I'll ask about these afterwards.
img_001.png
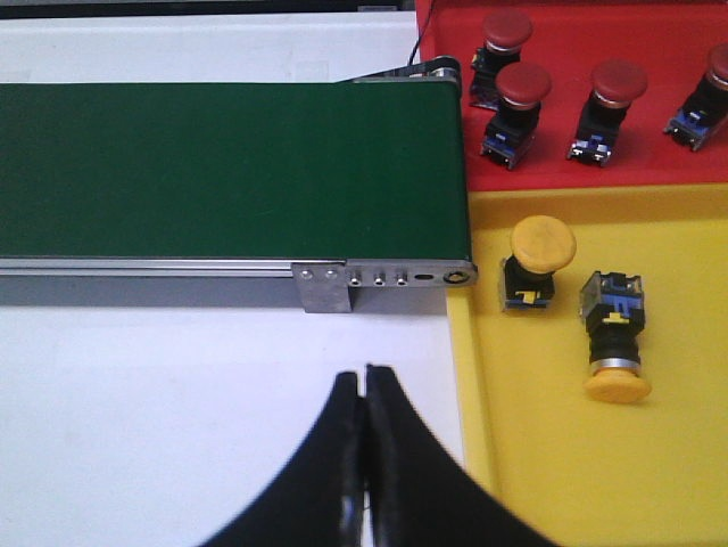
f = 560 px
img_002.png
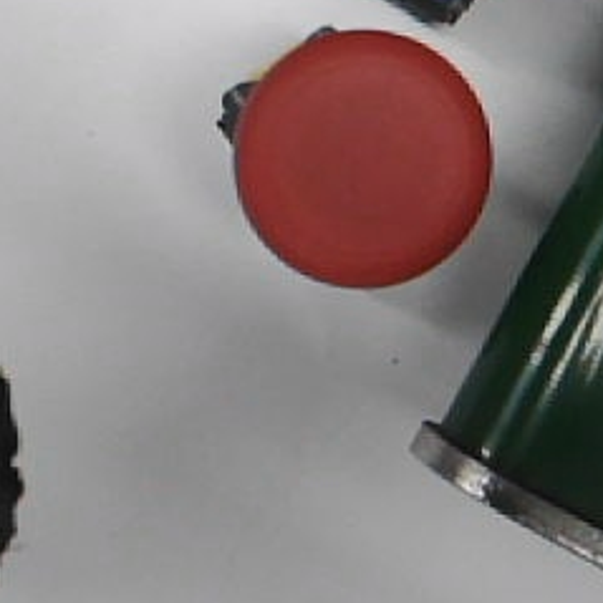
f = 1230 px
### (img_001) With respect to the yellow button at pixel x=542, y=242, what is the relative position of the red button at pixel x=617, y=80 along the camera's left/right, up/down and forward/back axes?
Right 3 inches, up 4 inches, forward 2 inches.

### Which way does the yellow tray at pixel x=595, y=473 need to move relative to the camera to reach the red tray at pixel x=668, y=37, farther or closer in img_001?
Farther.

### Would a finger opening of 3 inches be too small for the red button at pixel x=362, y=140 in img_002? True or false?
False.

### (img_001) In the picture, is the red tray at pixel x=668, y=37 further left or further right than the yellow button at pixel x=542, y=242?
Right.

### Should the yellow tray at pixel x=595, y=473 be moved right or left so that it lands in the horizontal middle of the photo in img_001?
Left.

